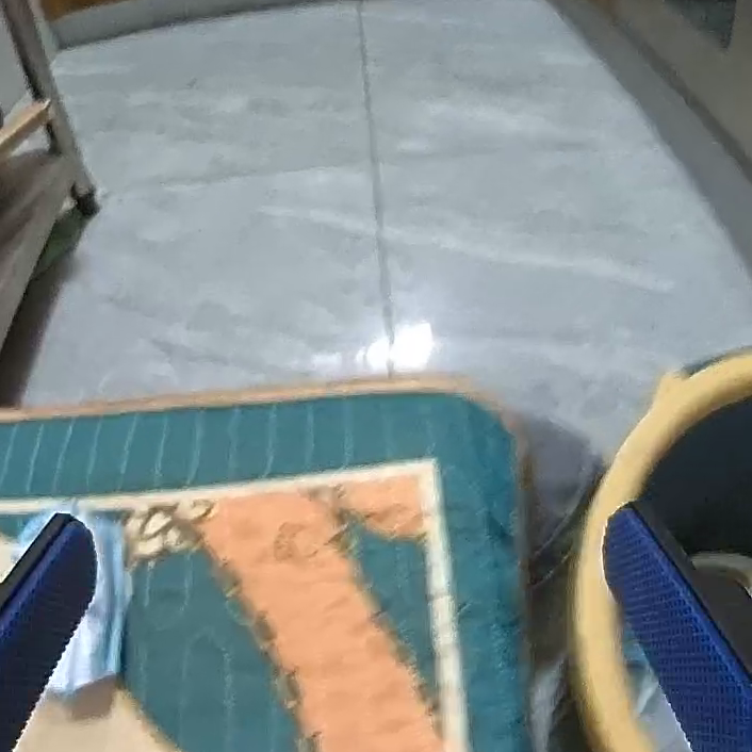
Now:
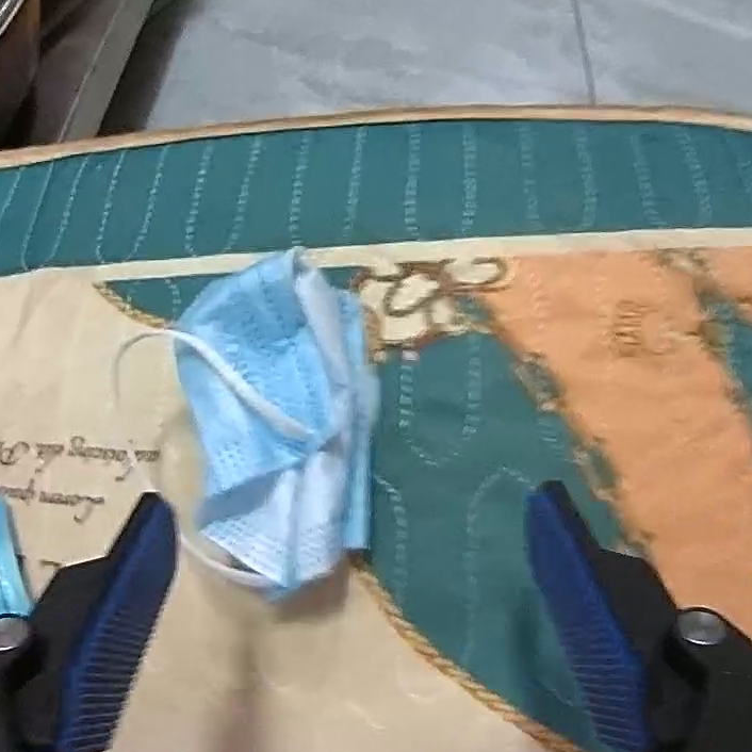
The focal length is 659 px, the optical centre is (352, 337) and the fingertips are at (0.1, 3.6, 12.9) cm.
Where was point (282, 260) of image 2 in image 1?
[79, 504]
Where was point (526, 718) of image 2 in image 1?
out of view
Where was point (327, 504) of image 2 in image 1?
[90, 644]
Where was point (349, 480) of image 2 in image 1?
[107, 633]
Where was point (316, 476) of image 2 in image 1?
[84, 628]
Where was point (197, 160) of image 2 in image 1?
[35, 434]
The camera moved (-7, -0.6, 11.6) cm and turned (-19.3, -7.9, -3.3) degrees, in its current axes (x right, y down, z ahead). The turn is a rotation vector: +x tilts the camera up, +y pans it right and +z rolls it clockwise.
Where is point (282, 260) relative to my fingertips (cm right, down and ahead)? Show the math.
In image 1: (79, 504)
Lens distortion: too large to triangulate
Estimated depth ≈ 16.7 cm
Right of the camera = (x - centre x) × depth / focal length = (282 - 352) × 16.7 / 659 = -1.8 cm
Down from the camera = (y - centre y) × depth / focal length = (260 - 337) × 16.7 / 659 = -2.0 cm
From the fingertips = (right, down, depth) - fingertips = (-1.8, -2.0, 16.7) - (0.1, 3.6, 12.9) = (-1.9, -5.6, 3.8) cm
Is that point where the fingertips would close? no
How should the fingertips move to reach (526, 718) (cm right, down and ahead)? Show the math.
In image 1: out of view, so can't triangulate
Estimated depth ≈ 14.1 cm
Right of the camera ≈ 4.4 cm
Down from the camera ≈ 9.6 cm
From the fingertips = (right, down, depth) - fingertips = (4.4, 9.6, 14.1) - (0.1, 3.6, 12.9) = (4.3, 6.0, 1.2) cm
Is that point where the fingertips would close? no
